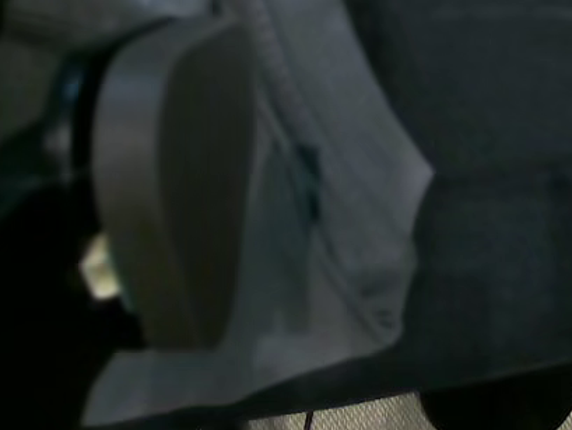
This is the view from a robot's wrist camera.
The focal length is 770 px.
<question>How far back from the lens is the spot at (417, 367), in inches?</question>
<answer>Approximately 8.7 in.</answer>
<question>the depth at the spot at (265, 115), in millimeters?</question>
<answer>I'd say 194 mm.</answer>
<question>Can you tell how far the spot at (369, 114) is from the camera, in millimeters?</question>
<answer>Roughly 195 mm from the viewpoint.</answer>
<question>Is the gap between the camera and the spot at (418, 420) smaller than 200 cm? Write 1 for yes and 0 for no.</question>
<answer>1</answer>
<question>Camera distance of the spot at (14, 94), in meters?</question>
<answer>That's 0.205 m.</answer>
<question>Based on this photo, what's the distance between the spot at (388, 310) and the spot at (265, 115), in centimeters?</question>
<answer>6.0 cm</answer>
